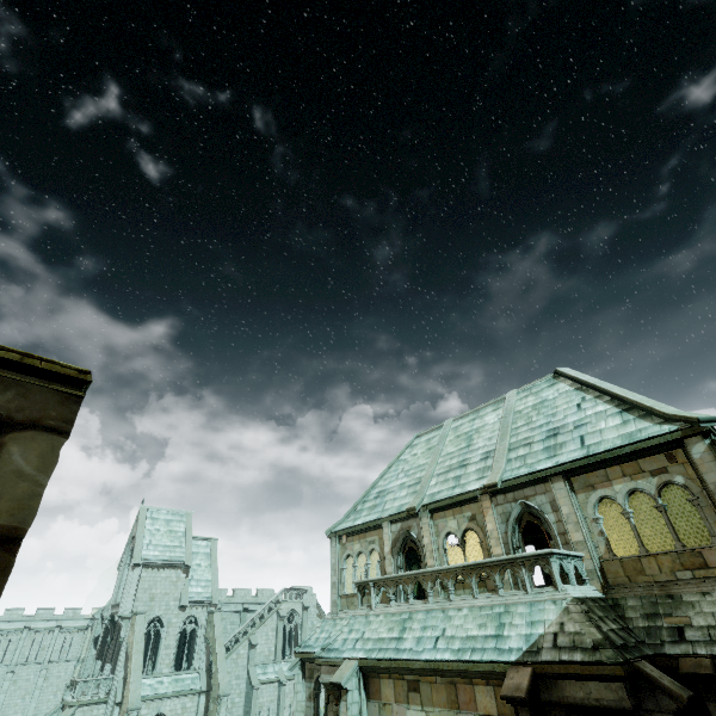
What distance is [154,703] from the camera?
31.9m

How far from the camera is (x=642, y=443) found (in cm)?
1261

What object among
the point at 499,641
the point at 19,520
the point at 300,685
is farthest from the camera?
the point at 300,685

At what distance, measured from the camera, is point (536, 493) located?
1479 cm

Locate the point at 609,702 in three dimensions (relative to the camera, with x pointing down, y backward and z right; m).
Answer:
(7.84, -8.78, 5.71)

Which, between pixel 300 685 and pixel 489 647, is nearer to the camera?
pixel 489 647

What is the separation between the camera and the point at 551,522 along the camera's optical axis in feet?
46.0

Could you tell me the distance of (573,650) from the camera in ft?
31.4

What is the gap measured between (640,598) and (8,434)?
50.4ft

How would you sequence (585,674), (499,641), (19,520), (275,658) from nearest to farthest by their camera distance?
(19,520), (585,674), (499,641), (275,658)

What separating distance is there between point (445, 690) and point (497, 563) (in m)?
3.95

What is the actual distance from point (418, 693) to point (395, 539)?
6965mm

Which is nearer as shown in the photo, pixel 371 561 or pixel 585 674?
pixel 585 674

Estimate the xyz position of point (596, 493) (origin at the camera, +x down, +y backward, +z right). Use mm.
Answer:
(4743, -13370, 8295)

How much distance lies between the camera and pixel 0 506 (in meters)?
1.42

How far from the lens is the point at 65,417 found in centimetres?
170

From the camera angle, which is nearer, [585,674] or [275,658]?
[585,674]

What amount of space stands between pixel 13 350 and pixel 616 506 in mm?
29353

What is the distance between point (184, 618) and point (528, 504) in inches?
1453

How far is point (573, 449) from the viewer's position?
14764 mm

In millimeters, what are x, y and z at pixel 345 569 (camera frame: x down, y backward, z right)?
(11743, -21216, -685)

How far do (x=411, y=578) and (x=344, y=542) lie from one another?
24.7 ft

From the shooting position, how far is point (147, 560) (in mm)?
36242
